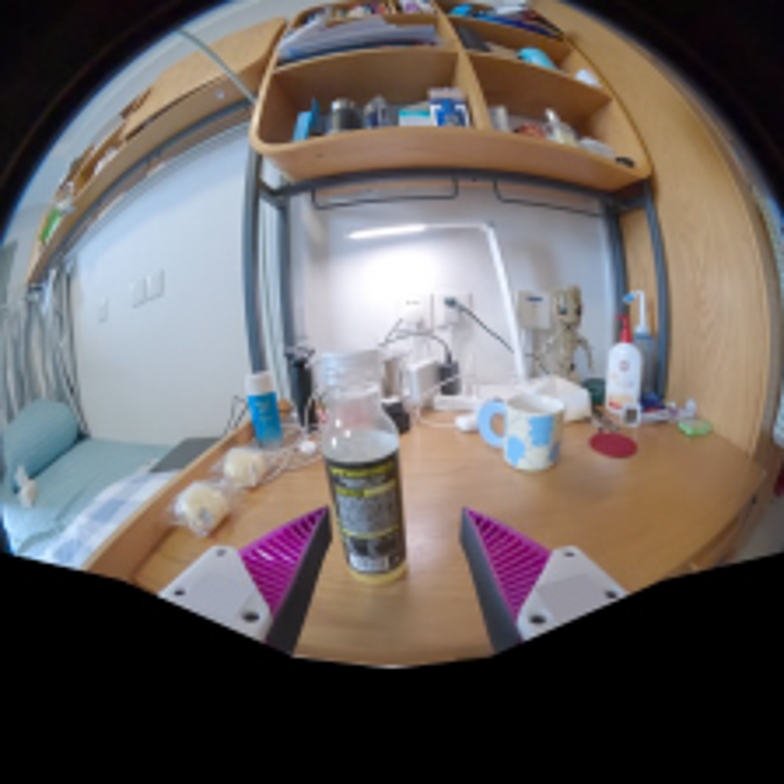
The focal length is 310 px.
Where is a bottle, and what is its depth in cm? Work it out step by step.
Position in the image: (362, 446)
Endpoints: (329, 480), (398, 474)
Span in the image = √((398 − 329)² + (480 − 474)²) = 69 px
Physical span ≈ 4.4 cm
Depth = focal length × physical span / span in the image = 310 × 4.4 / 69 = 19.8 cm
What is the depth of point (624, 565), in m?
0.171
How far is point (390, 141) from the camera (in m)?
0.393
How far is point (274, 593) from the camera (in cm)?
7.3
